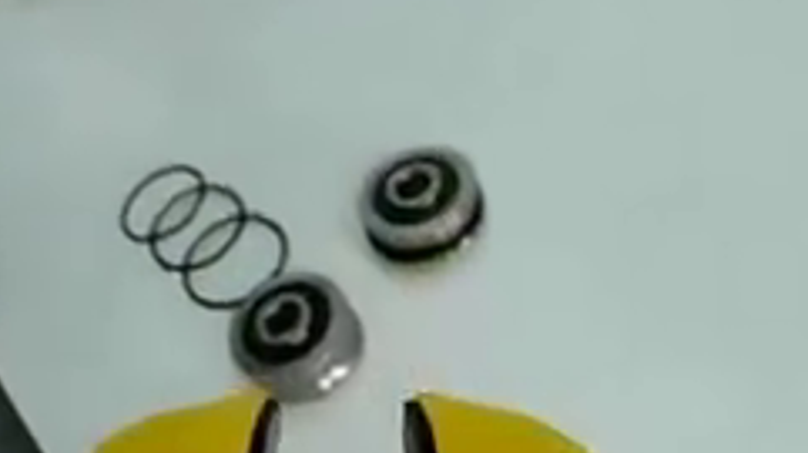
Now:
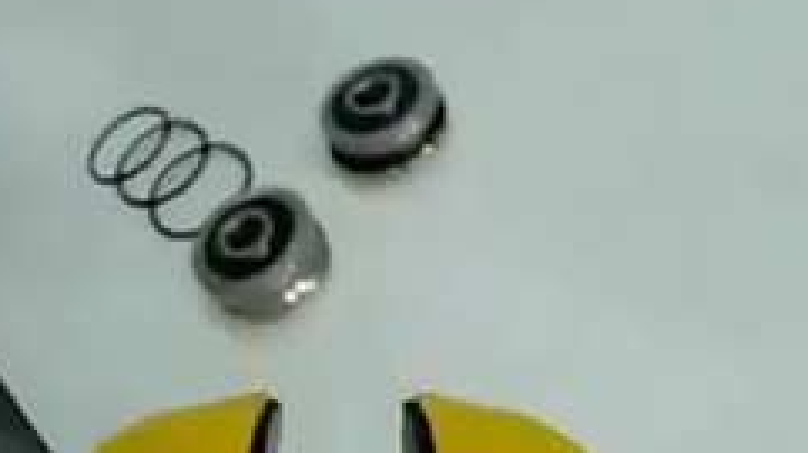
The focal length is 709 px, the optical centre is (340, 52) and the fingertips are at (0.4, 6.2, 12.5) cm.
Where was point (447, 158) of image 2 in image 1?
[484, 246]
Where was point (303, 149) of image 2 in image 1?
[340, 229]
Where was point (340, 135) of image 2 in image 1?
[379, 224]
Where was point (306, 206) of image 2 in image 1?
[342, 293]
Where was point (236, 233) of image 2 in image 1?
[274, 317]
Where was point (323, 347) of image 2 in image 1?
[354, 422]
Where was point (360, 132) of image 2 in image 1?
[400, 223]
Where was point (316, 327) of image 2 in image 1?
[348, 406]
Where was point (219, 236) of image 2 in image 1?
[257, 320]
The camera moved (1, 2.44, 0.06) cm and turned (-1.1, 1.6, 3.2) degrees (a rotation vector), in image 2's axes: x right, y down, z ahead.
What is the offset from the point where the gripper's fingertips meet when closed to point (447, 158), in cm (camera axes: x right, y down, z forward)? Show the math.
In image 1: (484, 246)
Lens distortion: too large to triangulate
Depth by eye ≈ 23.3 cm
Right of the camera = (x - centre x) × depth / focal length = (447 - 340) × 23.3 / 709 = 3.5 cm
Down from the camera = (y - centre y) × depth / focal length = (158 - 52) × 23.3 / 709 = 3.5 cm
From the fingertips = (right, down, depth) - fingertips = (3.5, 3.5, 23.3) - (0.4, 6.2, 12.5) = (3.1, -2.7, 10.8) cm
Between the fingers? no
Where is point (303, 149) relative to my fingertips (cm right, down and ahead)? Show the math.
In image 1: (340, 229)
Lens distortion: small
With the camera's turn undone = (340, 229) rotated by (1.1, -1.6, -3.2) degrees = (330, 215)
Shift in y = 215 - 149 = 66 px
Pixels from centre = 215 - 52 = 163 px
Depth = (focal length × move down - pixels from centre × move ahead) / shift = (709 × 2.44 - 163 × 0.06) / 66 = (1729.96 - 9.78) / 66 = 1720.18 / 66 = 26.1 cm
Right of the camera = (x - centre x) × depth / focal length = (303 - 340) × 26.1 / 709 = -1.4 cm
Down from the camera = (y - centre y) × depth / focal length = (149 - 52) × 26.1 / 709 = 3.6 cm
From the fingertips = (right, down, depth) - fingertips = (-1.4, 3.6, 26.1) - (0.4, 6.2, 12.5) = (-1.8, -2.6, 13.6) cm
Between the fingers? no
